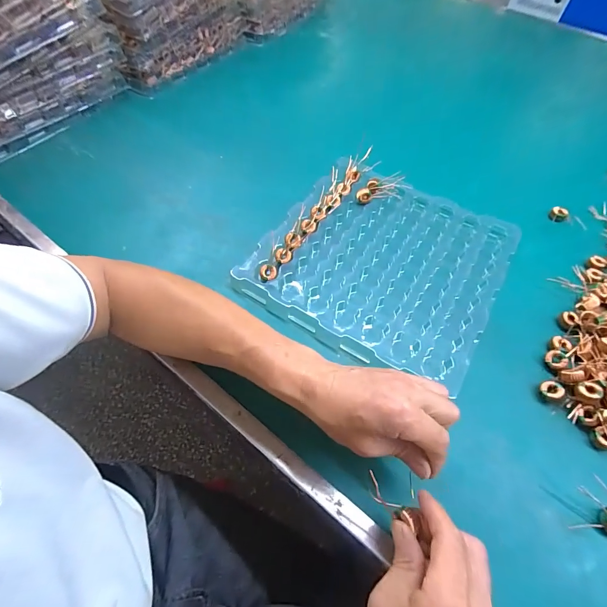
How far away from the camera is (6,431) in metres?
0.242

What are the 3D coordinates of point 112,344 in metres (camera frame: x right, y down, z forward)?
(-0.630, 0.135, 1.132)

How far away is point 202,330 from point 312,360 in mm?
103

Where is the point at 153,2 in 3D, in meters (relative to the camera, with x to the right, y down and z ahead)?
(-0.257, -0.518, 0.589)

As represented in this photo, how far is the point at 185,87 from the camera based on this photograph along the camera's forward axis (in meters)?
0.686

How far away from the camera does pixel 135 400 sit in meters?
1.047

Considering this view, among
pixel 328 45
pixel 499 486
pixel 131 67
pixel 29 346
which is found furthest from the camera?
pixel 328 45

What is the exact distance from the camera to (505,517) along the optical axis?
317 mm

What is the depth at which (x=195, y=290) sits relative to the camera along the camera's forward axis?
0.342 m

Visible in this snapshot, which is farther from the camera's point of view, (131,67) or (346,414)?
(131,67)

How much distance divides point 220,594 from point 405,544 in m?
0.247

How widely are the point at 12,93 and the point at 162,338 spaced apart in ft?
1.652

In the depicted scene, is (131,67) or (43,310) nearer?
(43,310)

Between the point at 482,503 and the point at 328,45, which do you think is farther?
the point at 328,45

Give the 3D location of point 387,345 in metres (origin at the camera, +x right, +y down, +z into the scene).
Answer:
(0.094, 0.047, 0.384)

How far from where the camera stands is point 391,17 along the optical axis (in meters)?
0.913

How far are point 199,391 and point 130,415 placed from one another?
0.824 meters

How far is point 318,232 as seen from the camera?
1.517 feet

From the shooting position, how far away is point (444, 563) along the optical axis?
22.0 cm

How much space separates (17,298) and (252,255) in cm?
25.4

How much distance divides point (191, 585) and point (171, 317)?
0.873 ft

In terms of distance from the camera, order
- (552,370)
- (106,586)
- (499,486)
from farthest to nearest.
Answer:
(552,370) → (499,486) → (106,586)

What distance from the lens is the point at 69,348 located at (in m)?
0.285
